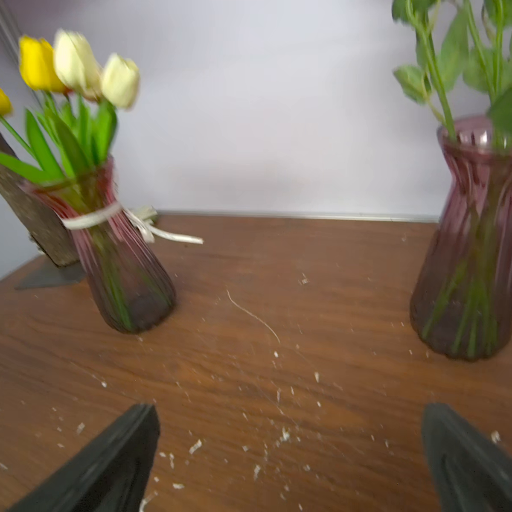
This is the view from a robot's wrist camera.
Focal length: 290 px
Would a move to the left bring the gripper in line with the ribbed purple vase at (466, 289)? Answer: no
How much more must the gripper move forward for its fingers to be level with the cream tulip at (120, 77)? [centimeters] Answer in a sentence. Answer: The forward distance from the fingertips along the gripper's pointing direction to the cream tulip at (120, 77) is 28 centimeters.
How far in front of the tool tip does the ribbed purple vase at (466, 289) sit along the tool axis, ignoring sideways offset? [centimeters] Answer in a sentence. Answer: To be level with the ribbed purple vase at (466, 289), the gripper must still advance 17 centimeters.
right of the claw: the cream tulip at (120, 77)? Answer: no
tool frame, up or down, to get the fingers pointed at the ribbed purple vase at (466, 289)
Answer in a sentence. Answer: To aim directly at the ribbed purple vase at (466, 289), the end effector must shift, in its own frame, down.
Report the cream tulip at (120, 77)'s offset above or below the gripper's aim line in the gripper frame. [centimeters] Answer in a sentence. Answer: For the arm to point straight at the cream tulip at (120, 77), its up/down shift in the end effector's frame is 11 centimeters up.
